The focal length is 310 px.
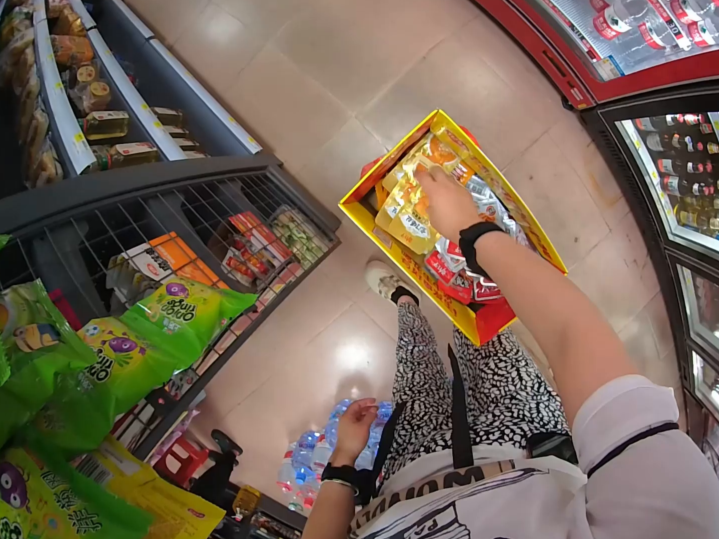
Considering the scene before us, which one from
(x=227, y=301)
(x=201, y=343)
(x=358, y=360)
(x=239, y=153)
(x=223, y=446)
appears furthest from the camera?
(x=223, y=446)

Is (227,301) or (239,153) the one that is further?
(239,153)

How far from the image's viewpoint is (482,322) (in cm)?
52.9

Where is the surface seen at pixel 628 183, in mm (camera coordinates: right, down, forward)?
(949, -313, 746)

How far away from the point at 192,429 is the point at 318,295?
1475 mm

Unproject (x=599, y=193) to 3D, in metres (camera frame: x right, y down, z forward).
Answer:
(0.909, -0.298, 0.885)

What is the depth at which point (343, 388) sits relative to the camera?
138.4 centimetres

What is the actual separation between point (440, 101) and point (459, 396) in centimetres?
93.1

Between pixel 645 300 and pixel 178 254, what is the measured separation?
1.686m

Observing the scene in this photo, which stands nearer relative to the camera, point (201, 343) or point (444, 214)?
point (201, 343)

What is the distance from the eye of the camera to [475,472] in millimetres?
244

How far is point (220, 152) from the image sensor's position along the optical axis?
0.913 m

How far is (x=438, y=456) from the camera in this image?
0.329 m

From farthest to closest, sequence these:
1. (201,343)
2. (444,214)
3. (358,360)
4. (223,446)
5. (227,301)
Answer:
(223,446)
(358,360)
(444,214)
(227,301)
(201,343)

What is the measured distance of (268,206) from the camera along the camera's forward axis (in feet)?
2.665

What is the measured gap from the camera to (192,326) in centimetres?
27.6

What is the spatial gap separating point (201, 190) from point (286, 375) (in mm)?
1054

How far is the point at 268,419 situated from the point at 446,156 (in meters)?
1.624

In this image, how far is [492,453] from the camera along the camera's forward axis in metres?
0.288

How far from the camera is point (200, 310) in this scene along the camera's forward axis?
296 mm

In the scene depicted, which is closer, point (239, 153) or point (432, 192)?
point (432, 192)

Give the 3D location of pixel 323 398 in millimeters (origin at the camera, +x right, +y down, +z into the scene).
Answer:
(-185, 640, 1431)

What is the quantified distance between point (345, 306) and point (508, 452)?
962mm
